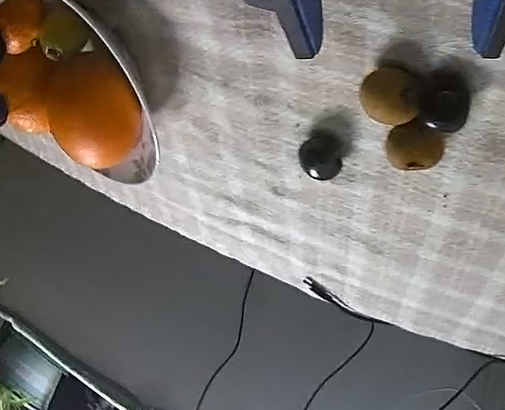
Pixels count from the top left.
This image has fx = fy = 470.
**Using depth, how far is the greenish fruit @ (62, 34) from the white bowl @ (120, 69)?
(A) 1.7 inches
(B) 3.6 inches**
A

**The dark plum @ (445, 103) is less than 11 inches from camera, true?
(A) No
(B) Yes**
B

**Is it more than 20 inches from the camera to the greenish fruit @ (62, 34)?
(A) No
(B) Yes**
A

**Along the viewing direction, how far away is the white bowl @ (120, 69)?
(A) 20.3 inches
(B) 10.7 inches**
B

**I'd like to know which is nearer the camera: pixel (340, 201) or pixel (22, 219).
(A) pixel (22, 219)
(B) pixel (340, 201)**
B

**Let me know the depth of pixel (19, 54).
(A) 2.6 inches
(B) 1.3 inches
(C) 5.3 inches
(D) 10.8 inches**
D

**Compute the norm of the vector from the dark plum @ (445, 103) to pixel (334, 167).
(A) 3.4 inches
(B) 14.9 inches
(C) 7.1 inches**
A

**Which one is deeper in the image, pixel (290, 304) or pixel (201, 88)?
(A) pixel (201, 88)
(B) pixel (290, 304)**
B

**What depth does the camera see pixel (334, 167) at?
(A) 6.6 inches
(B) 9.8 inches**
B

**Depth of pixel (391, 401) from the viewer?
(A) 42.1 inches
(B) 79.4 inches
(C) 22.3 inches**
C

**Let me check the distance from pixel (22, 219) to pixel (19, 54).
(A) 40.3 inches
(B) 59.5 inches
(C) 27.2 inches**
C

